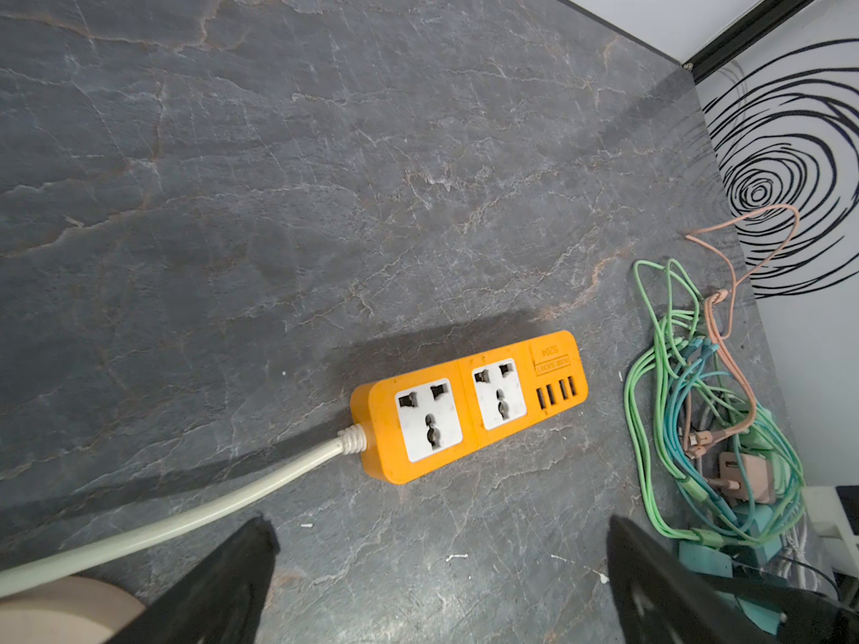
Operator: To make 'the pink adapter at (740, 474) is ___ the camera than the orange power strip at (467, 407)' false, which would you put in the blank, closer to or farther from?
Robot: closer to
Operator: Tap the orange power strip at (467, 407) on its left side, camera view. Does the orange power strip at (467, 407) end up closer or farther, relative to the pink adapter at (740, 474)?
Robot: closer
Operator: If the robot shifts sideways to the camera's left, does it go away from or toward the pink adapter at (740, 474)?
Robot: away from
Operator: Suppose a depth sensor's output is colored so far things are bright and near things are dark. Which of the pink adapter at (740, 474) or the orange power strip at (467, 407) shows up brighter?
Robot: the pink adapter
